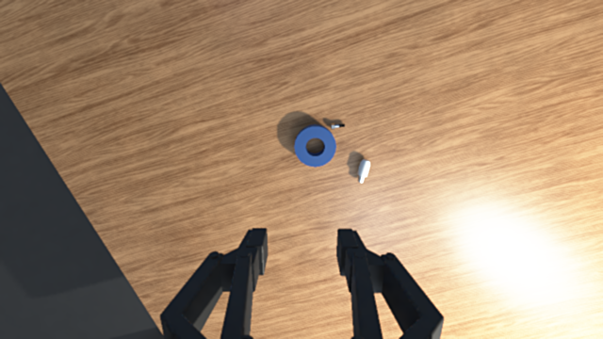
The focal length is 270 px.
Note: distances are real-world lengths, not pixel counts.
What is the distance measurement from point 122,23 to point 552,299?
3.152 feet

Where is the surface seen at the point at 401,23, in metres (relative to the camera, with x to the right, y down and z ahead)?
(0.150, -0.219, 0.404)

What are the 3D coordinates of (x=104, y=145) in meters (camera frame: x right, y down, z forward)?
(-0.344, -0.042, 0.470)

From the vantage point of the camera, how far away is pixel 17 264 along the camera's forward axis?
1.328 meters

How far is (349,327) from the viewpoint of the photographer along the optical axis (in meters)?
0.605

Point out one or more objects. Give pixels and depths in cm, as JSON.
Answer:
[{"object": "bolt", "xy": [336, 125], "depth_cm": 44.8}, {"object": "plug", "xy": [363, 169], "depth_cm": 46.4}]

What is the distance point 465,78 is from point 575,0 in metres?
0.174

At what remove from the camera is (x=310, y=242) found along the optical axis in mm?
532

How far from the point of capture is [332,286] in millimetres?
568

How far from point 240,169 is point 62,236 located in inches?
52.29

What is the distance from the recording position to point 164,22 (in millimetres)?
406

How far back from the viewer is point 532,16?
1.310 ft

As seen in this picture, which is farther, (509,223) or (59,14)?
(509,223)

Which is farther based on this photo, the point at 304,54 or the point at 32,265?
the point at 32,265

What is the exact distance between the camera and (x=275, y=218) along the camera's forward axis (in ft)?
1.691

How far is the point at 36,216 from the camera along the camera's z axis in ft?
4.063

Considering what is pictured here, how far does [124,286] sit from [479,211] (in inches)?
62.49

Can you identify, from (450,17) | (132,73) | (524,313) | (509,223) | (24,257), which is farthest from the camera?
(24,257)
